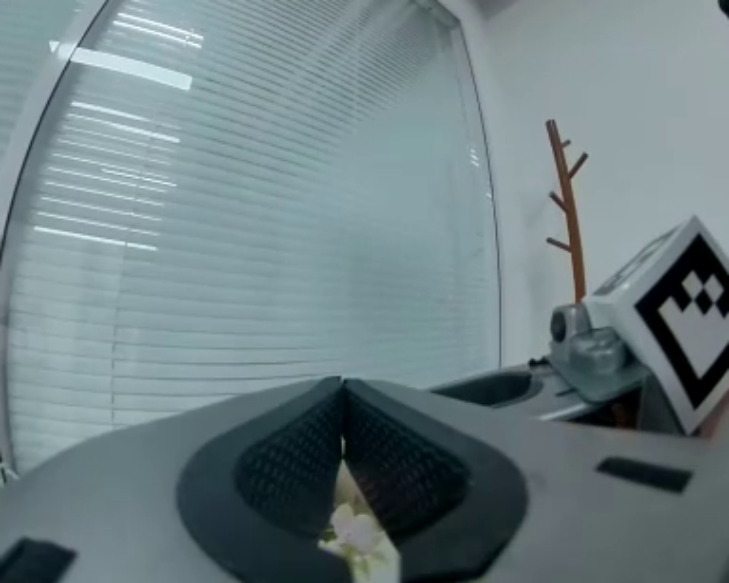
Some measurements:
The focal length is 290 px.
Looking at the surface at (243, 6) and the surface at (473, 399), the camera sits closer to the surface at (473, 399).
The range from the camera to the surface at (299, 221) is 0.472 m.
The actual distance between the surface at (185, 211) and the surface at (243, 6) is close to 0.471 m.
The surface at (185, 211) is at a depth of 0.360 m.
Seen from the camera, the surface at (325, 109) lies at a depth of 0.502 m.
